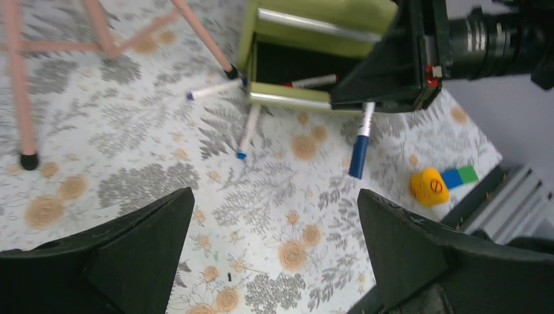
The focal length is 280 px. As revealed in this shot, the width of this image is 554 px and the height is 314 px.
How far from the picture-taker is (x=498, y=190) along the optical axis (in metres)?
0.554

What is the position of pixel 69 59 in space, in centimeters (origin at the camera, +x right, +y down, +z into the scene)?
(-31.8, -15.3, 42.4)

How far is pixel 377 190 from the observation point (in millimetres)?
478

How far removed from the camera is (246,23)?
0.396 metres

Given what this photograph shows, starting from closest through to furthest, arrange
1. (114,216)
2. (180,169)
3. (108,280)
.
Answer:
(108,280) < (114,216) < (180,169)

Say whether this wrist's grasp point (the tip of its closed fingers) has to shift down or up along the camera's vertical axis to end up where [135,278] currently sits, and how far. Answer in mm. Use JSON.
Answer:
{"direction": "down", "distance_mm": 20}

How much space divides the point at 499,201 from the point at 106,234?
2.161 ft

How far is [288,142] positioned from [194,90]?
0.577 feet

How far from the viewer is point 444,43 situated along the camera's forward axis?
0.234 metres

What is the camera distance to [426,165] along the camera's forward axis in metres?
0.522

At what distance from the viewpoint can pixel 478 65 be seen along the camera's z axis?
247 millimetres

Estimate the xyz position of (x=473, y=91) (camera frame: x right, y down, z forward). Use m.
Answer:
(0.419, -0.146, 0.596)

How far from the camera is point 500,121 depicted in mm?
588

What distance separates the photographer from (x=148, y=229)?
0.325ft

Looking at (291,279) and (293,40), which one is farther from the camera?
(293,40)

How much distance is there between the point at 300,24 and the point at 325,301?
1.268 feet

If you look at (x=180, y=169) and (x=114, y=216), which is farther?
(x=180, y=169)

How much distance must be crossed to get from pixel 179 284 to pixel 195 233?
65 mm

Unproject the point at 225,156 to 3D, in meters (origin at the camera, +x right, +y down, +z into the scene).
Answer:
(-0.082, -0.006, 0.432)

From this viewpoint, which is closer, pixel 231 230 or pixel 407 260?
pixel 407 260

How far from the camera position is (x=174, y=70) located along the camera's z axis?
1.513 feet

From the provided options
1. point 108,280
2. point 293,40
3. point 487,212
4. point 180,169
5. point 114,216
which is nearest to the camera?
point 108,280

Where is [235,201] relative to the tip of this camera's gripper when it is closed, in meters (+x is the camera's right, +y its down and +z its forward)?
(-0.060, 0.041, 0.263)

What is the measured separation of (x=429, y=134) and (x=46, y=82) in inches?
25.77

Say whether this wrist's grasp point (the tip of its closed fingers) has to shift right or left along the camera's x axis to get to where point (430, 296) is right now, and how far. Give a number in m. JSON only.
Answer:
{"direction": "right", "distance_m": 0.045}

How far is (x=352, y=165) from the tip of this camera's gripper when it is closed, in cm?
13.7

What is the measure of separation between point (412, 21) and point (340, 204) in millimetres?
281
